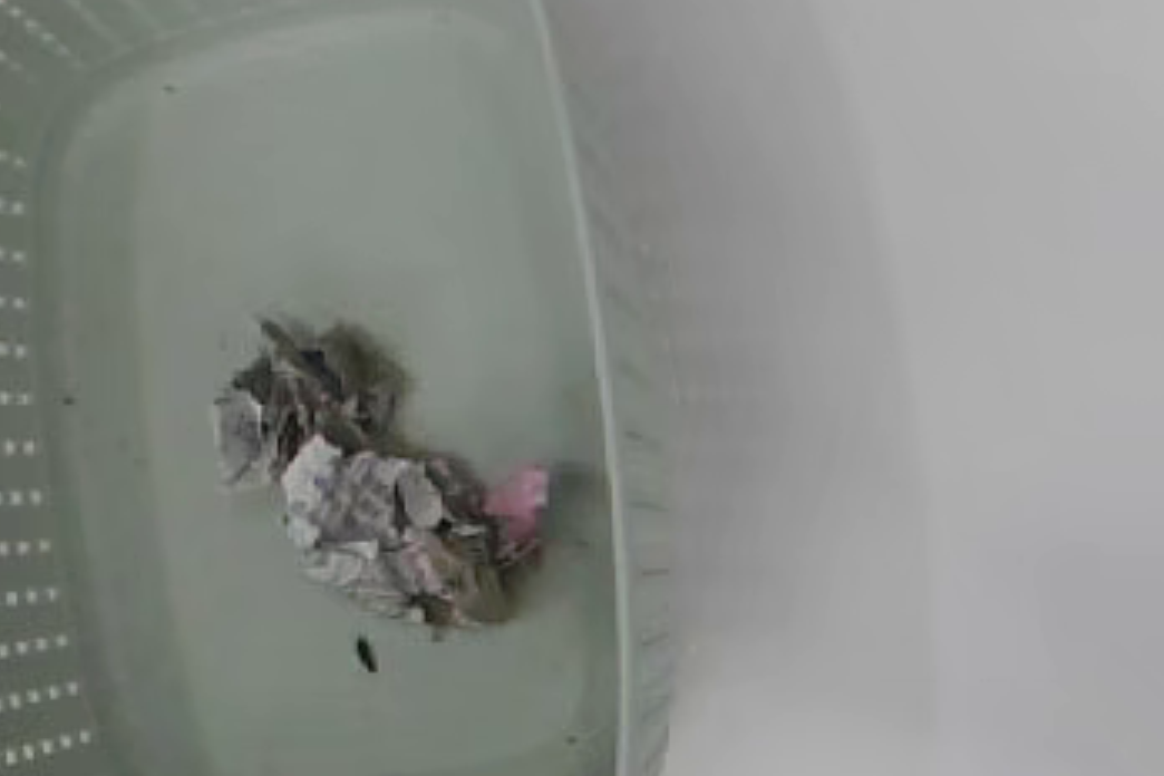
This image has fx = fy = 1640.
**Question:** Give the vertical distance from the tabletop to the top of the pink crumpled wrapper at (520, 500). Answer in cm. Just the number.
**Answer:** 2.2

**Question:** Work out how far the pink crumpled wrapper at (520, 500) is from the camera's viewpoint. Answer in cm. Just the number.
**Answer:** 32.8

